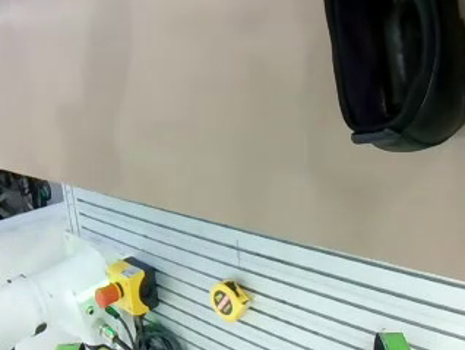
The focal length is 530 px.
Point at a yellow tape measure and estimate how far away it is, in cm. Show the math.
Location: (227, 296)
Opposite edges: (214, 285), (242, 313)
Apparent span = √((242 - 214)² + (313 - 285)²) = 40 px
Actual span ≈ 5.9 cm
Distance = focal length × actual span / apparent span = 530 × 5.9 / 40 = 78.2 cm
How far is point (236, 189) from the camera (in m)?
0.51
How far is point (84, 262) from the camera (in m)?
1.02
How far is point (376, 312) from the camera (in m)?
0.60
